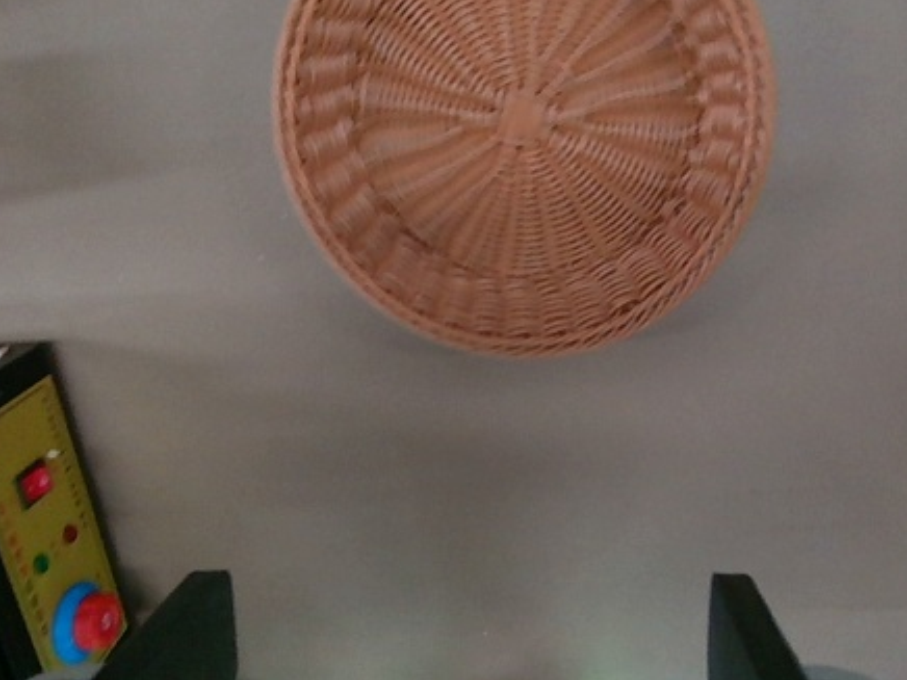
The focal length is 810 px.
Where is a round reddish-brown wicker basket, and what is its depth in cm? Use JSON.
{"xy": [525, 67], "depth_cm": 49.7}
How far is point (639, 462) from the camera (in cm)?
61.0
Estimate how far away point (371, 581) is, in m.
0.658
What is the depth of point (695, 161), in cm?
50.8
